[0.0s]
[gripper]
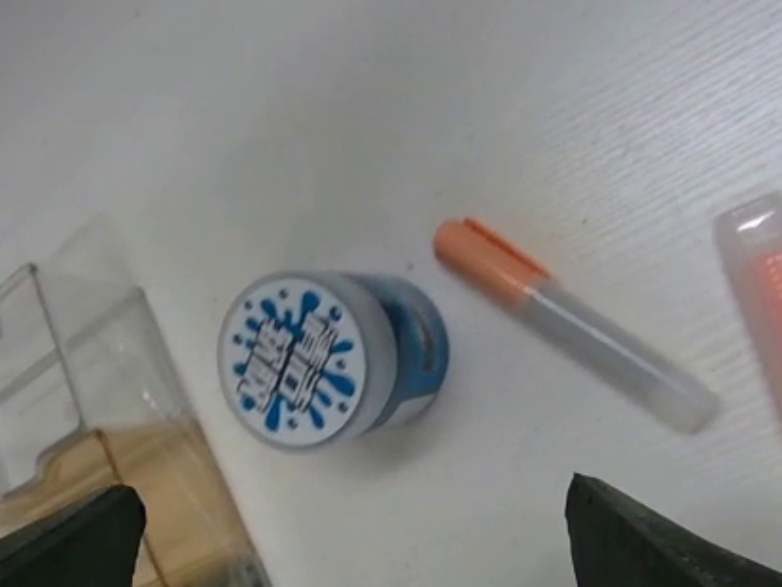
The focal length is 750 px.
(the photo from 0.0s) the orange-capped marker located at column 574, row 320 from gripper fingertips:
16 centimeters
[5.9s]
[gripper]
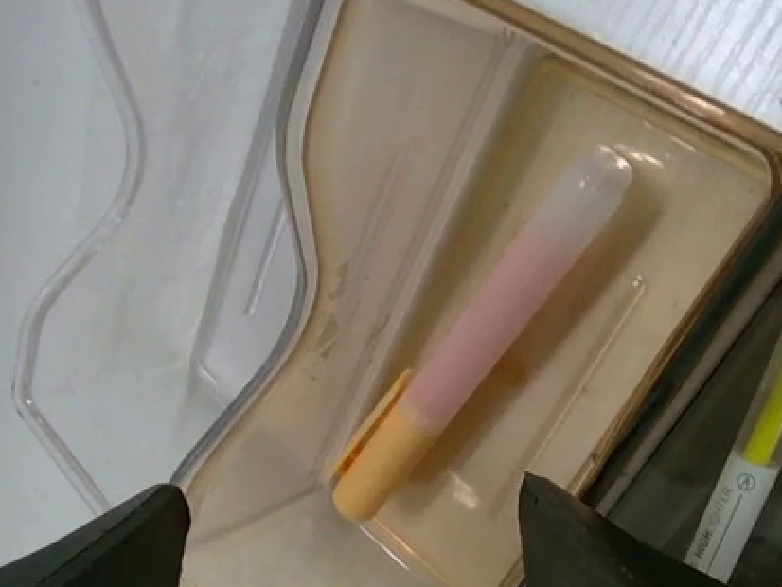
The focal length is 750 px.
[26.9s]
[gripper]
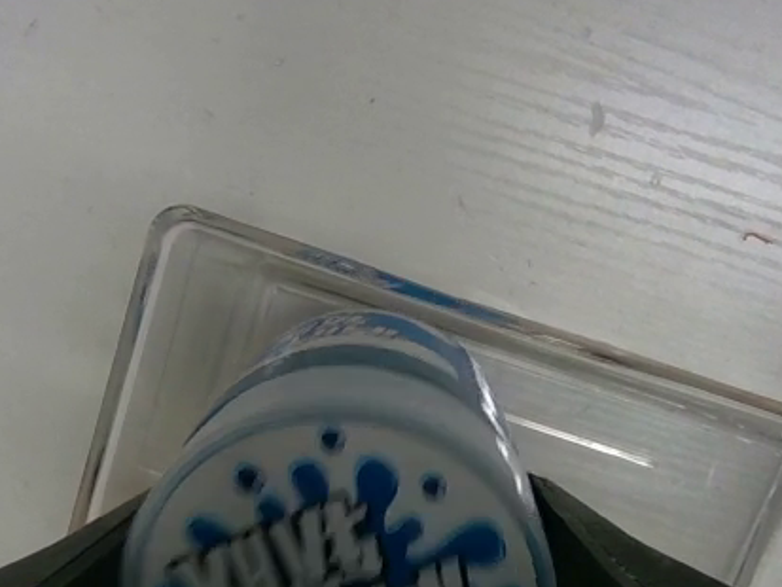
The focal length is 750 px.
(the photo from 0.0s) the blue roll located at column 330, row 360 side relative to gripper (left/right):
left
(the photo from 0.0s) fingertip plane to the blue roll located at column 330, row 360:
9 centimeters
